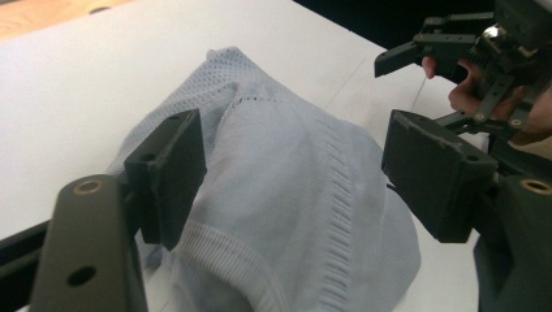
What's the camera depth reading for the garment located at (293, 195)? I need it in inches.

5.0 in

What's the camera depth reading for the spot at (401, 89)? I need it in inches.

15.8 in

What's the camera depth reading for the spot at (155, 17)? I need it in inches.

14.6 in

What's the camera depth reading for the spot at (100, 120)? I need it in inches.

10.0 in

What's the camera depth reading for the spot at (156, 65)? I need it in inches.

12.4 in

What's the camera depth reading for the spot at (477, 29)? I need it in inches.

10.0 in

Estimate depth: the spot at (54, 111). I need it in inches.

9.7 in

